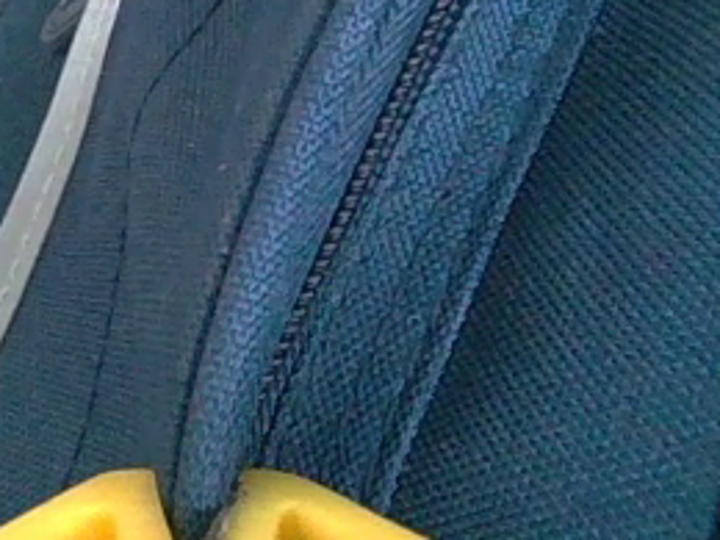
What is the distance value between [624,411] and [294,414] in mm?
27

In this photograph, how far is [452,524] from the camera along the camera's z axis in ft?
0.32

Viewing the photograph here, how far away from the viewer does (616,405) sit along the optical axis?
0.10m

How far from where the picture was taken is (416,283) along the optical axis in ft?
0.33

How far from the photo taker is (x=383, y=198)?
96 millimetres

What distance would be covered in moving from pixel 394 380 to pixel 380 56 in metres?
0.03

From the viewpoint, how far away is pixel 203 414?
8.5 centimetres

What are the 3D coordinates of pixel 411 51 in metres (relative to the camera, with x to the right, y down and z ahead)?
(0.004, -0.020, 0.097)

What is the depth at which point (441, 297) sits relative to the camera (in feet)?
0.34

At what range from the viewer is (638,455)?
0.310 ft

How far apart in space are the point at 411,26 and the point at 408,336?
1.09 inches

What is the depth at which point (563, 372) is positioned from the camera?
0.324 ft

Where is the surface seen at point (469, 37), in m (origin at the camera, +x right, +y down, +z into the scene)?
(0.010, -0.021, 0.100)

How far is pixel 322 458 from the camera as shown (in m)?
0.10

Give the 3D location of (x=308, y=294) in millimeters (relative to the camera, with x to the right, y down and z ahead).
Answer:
(-4, 2, 92)

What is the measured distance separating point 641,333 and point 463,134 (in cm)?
2.3
